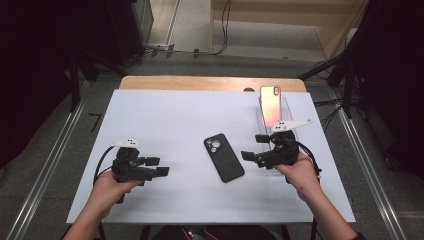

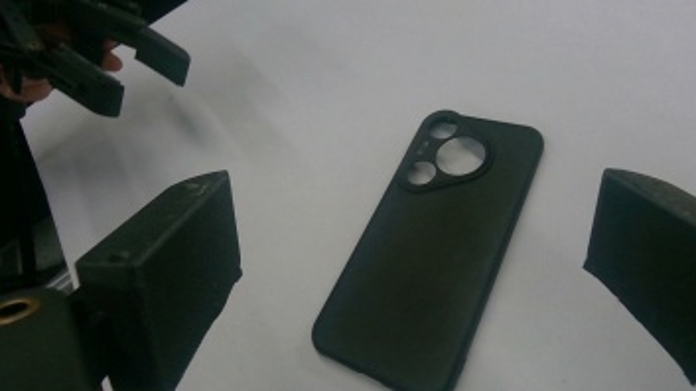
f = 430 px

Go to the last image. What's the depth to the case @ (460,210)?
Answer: 234 millimetres.
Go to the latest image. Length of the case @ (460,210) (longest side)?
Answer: 160 millimetres.
